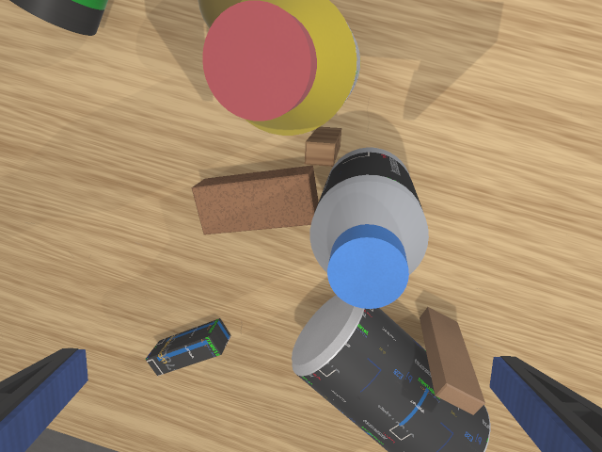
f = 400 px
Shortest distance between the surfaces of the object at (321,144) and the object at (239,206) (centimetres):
1.3
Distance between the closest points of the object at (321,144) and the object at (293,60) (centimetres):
0.9
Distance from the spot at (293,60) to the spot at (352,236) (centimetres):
6.7
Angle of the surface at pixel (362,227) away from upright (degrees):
0
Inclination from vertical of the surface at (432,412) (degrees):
52
